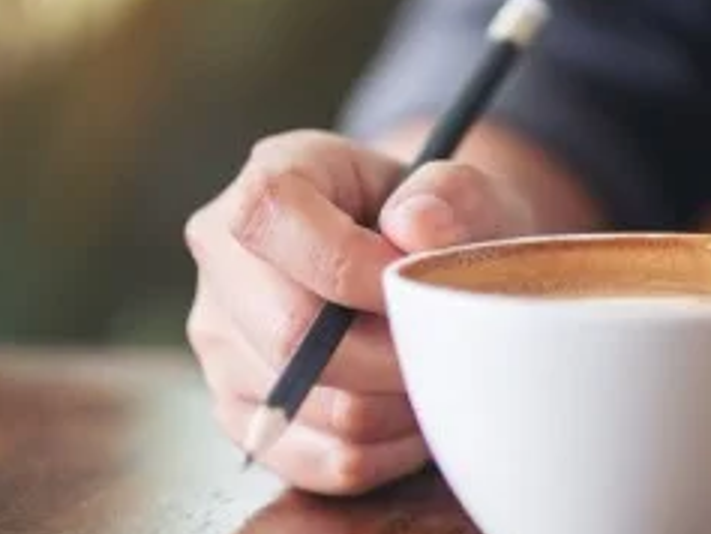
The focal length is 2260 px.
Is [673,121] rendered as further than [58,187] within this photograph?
No

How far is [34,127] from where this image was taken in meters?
2.24

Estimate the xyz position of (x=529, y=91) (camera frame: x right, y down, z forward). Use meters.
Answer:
(0.09, -0.09, 1.16)

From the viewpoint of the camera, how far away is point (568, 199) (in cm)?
110

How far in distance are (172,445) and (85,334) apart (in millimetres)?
1420

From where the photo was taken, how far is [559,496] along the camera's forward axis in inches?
24.5

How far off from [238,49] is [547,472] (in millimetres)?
1589

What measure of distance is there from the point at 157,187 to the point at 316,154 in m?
1.42

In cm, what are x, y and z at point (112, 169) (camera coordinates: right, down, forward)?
(-24, -10, 222)

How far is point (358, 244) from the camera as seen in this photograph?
2.40ft

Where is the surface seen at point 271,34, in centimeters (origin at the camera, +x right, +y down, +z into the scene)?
(-8, -22, 217)

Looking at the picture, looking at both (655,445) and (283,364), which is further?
(283,364)

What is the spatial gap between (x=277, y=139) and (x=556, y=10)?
48cm

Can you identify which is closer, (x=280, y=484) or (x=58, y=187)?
(x=280, y=484)

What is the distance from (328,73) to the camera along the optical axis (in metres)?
2.17

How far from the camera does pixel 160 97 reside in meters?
2.19

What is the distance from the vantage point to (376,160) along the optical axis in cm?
83

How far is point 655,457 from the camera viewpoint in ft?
2.01

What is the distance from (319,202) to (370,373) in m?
0.06

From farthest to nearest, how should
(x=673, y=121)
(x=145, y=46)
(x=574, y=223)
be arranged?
(x=145, y=46)
(x=673, y=121)
(x=574, y=223)

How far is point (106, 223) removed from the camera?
2225mm

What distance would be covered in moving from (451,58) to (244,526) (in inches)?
18.7

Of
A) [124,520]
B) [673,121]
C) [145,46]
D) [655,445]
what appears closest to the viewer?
[655,445]
